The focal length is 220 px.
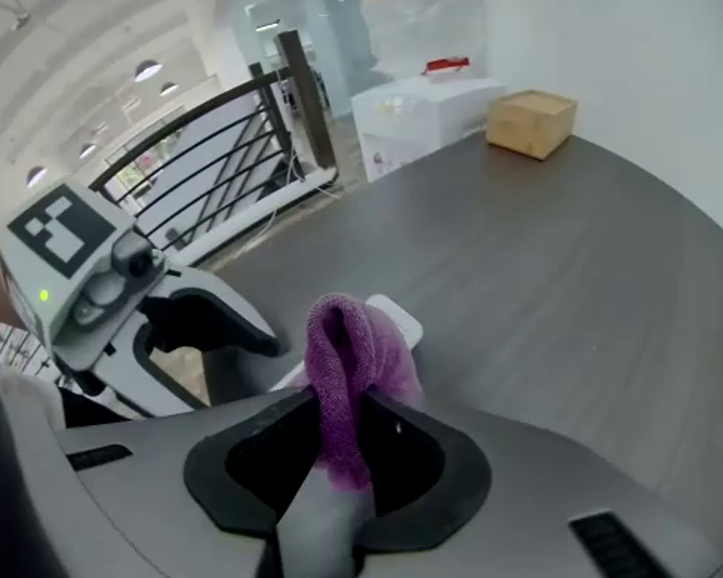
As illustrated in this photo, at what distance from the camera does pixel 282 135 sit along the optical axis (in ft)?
5.30

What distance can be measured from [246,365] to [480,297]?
8.54 inches

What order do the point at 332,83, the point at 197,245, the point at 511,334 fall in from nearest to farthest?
the point at 511,334 → the point at 197,245 → the point at 332,83

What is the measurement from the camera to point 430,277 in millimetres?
205

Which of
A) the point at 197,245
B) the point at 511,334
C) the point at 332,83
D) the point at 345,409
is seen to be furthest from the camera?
the point at 332,83

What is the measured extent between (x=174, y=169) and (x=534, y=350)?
260.0cm

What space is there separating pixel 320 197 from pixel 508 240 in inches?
76.55

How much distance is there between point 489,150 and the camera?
13.11 inches

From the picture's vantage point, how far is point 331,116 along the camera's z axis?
3677 mm

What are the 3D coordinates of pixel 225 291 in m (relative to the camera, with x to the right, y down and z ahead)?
(-0.111, 0.003, 0.164)

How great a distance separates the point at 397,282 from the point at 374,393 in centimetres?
12.7

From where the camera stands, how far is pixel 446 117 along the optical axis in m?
0.35

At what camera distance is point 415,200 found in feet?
0.92

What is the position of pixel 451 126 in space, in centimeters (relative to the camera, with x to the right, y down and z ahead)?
(18.2, -31.4, 36.7)

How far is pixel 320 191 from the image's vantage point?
1946 mm

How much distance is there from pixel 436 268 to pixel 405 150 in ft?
1.28

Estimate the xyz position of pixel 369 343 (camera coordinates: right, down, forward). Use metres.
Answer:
(0.004, 0.026, 0.108)

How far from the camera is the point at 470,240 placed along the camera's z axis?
22.2 centimetres

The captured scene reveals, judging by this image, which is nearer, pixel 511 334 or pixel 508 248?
pixel 511 334

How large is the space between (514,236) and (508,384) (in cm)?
15.4

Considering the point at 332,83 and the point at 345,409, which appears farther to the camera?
the point at 332,83

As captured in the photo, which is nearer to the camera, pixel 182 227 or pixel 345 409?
pixel 345 409

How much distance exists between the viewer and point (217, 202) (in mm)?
2013
